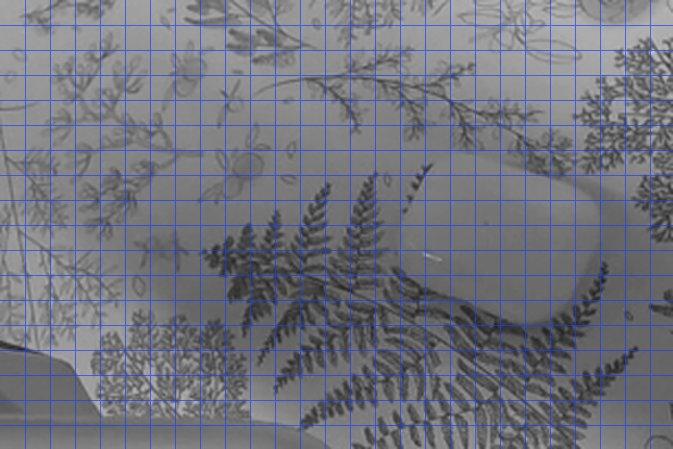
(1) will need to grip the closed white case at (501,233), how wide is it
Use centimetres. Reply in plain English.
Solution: Somewhere near 5.7 centimetres.
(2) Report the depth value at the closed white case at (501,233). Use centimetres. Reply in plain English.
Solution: 25.7 centimetres from the camera.
